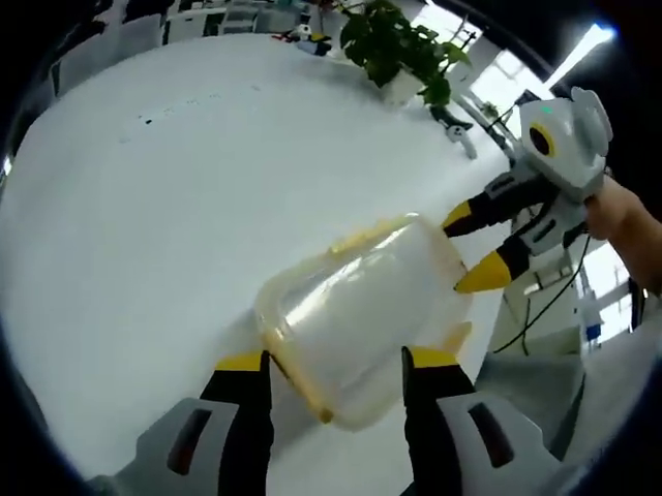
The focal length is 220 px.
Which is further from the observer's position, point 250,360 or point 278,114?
point 278,114

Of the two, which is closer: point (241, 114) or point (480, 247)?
point (241, 114)

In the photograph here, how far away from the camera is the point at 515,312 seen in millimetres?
1789

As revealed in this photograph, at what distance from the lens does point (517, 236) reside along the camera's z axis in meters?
0.127

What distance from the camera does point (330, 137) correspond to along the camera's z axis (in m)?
0.314

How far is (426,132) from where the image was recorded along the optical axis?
50.4cm

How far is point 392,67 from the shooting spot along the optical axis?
0.398m

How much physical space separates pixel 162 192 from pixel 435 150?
0.560 metres

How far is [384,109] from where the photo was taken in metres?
0.463

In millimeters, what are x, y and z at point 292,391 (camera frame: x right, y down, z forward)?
(-37, 119, 152)

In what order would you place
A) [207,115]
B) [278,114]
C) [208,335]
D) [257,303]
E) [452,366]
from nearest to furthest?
[452,366] → [208,335] → [257,303] → [207,115] → [278,114]

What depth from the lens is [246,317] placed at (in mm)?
166

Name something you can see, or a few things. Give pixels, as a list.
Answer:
- clear plastic container [358, 309]
- potted plant [397, 47]
- yellow latch [362, 237]

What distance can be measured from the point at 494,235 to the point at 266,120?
20.79 inches

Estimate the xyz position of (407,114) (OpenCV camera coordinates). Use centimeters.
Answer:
(20.0, -38.3, 51.7)

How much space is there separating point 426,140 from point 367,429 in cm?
58.9

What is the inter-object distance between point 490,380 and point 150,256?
0.460 meters

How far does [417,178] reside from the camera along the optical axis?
363 mm
